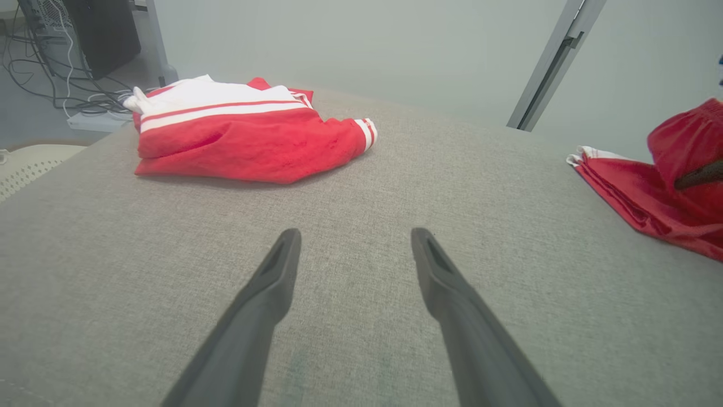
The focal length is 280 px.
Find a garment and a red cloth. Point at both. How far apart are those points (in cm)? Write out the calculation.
Garment: at (227, 130), depth ≈ 20.6 cm
Red cloth: at (669, 213), depth ≈ 23.8 cm
Difference across the image ≈ 38.5 cm
Depth difference = 23.8 - 20.6 = 3.2 cm
Straight-line distance = √(difference across the image² + depth difference²) = √(38.5² + 3.2²) = 38.6 cm
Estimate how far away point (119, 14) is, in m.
1.370
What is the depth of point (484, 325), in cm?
6.4
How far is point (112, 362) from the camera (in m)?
0.133
